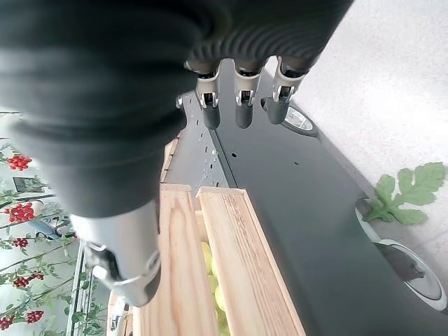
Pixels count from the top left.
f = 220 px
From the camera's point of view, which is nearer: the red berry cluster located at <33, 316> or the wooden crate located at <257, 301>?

The wooden crate.

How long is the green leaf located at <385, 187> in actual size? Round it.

About 6 cm.

